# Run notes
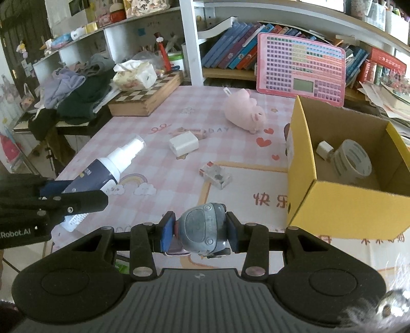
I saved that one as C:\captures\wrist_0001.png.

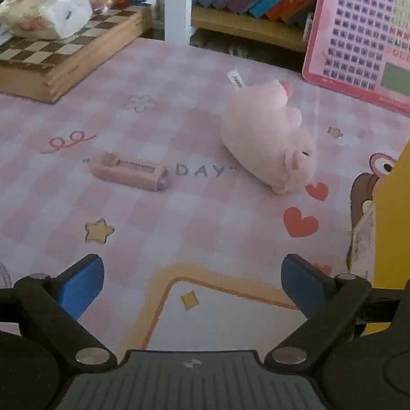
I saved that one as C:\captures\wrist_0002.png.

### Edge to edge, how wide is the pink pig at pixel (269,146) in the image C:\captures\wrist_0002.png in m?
Around 0.071 metres, I'd say.

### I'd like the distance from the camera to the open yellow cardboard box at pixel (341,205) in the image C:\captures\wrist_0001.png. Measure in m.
Roughly 0.179 metres.

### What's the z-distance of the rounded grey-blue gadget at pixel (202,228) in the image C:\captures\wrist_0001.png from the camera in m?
Roughly 0.124 metres from the viewpoint.

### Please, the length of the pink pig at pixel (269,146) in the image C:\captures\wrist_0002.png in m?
0.106 metres or so.

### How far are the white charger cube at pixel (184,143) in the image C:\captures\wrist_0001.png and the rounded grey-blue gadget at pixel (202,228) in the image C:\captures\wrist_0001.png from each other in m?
0.276 metres or so.

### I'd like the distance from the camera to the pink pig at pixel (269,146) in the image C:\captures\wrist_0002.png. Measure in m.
Looks like 0.292 metres.

